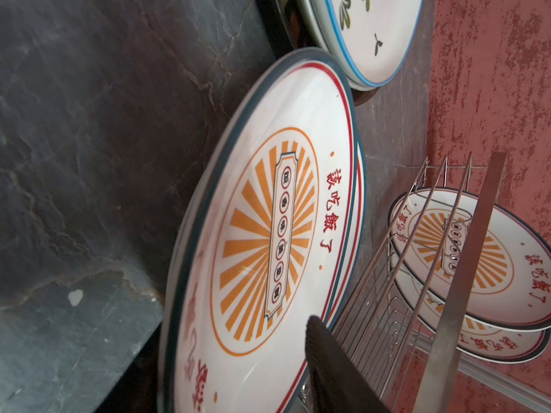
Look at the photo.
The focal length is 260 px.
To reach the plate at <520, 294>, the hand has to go right.
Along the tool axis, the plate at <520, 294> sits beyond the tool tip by 5.5 in.
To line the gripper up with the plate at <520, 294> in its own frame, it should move 12.1 in to the right and 5.6 in down.
